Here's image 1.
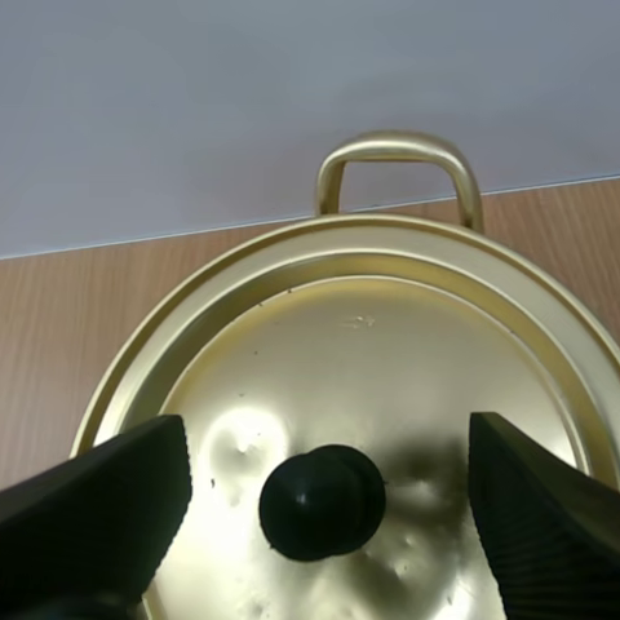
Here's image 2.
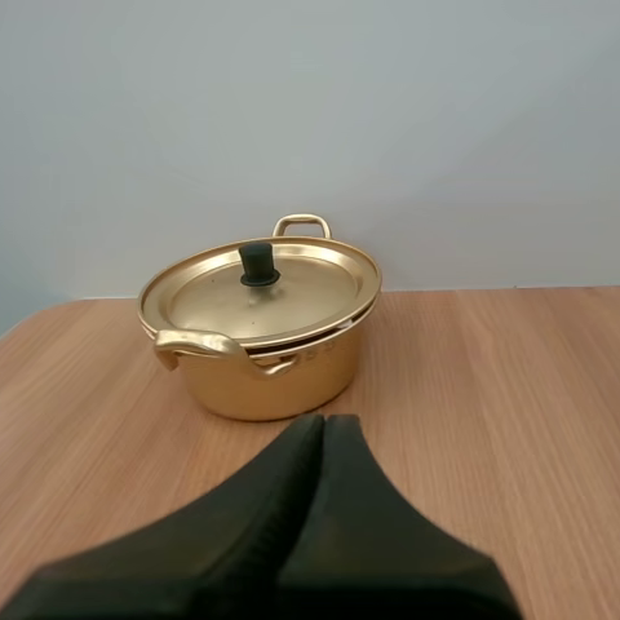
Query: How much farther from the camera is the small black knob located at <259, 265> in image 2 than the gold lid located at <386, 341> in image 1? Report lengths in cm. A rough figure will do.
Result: 19 cm
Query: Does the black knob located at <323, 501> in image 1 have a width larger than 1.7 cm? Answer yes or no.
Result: Yes
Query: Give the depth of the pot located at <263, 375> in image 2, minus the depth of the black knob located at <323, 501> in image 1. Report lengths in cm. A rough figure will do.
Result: 19 cm
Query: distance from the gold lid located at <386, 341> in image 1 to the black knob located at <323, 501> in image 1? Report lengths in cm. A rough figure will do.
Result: 5 cm
